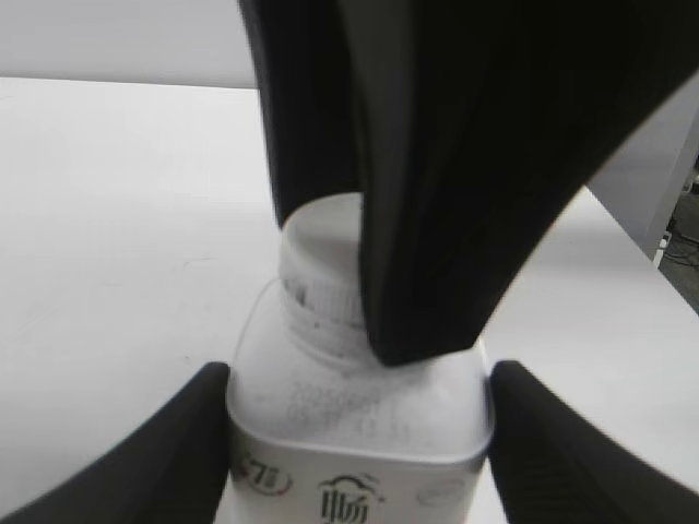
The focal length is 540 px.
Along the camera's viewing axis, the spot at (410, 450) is 99mm out.
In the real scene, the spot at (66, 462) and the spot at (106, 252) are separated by 141mm, point to point.
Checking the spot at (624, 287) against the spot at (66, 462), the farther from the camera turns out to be the spot at (624, 287).
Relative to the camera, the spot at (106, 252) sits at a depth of 315mm.
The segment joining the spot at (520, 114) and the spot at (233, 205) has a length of 321mm.
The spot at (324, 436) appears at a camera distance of 99mm.
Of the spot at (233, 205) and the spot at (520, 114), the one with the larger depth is the spot at (233, 205).
